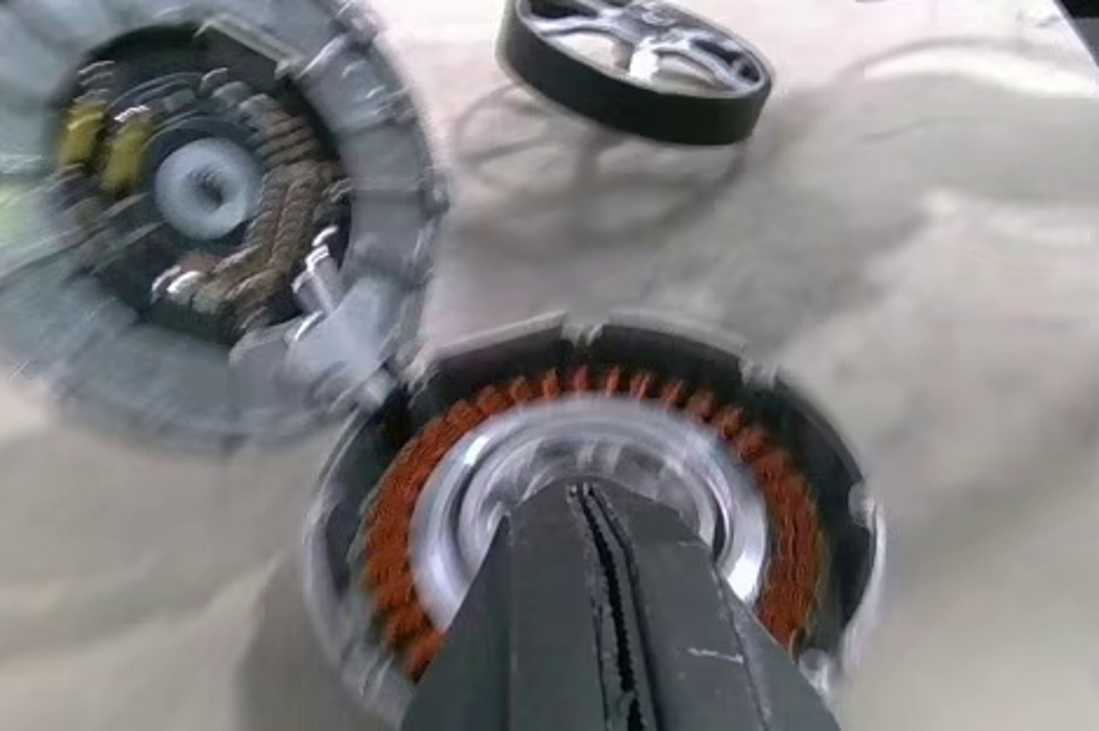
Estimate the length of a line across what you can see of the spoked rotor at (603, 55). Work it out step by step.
Real span: about 7.9 cm
Edge pixels: (502, 27), (764, 102)
Span in the image = sqrt((764 - 502)^2 + (102 - 27)^2) = 273 px
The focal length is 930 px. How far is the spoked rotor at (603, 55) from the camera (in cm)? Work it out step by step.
Depth = focal length * real span / span in the image = 930 * 7.9 / 273 = 26.9 cm
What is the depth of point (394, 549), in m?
0.16
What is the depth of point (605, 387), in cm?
18.0
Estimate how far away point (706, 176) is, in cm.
27.1
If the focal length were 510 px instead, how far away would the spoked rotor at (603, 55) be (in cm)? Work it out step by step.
Depth = focal length * real span / span in the image = 510 * 7.9 / 273 = 14.8 cm
